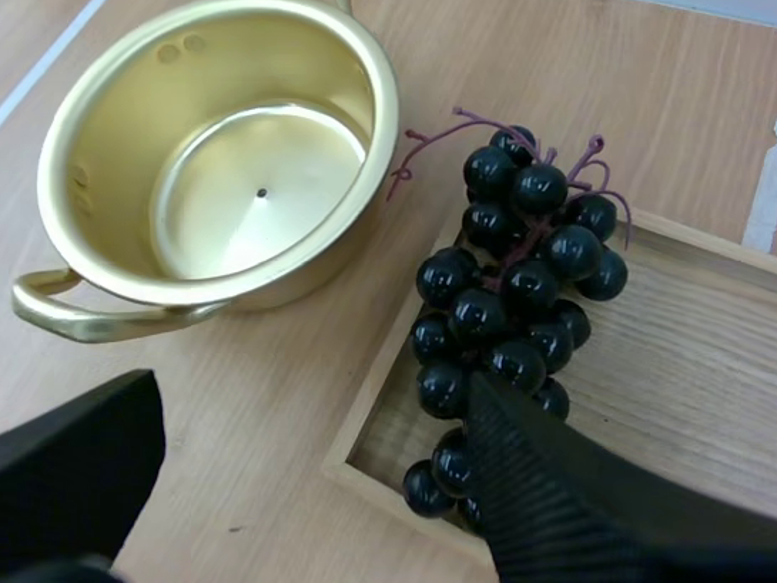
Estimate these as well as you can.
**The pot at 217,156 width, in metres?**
0.176 metres

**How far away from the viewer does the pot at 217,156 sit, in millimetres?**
313 millimetres

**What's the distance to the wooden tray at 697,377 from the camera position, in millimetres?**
226 millimetres

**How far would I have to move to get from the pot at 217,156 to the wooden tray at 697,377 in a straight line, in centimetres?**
26.0 centimetres

